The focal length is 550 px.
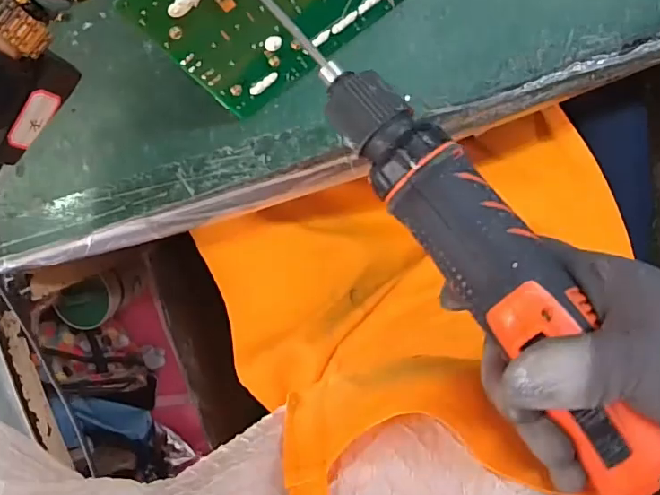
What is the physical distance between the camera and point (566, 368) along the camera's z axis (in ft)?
0.572

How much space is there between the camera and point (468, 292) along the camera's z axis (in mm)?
216

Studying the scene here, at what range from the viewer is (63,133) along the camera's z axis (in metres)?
0.390

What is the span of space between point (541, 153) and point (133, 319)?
2.070 feet

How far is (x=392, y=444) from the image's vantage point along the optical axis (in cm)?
25.6

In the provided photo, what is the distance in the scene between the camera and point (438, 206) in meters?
0.216

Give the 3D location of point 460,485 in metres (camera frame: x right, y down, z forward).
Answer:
(0.064, 0.113, 0.239)

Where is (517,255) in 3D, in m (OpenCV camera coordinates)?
(0.073, 0.005, 0.206)

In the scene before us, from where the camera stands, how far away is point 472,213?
211mm

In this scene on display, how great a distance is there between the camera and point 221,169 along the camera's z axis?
0.391 meters

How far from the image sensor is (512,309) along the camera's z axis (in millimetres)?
202

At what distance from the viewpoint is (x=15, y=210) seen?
40.2cm

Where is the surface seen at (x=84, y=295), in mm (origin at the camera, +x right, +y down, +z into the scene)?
(-306, 69, 650)
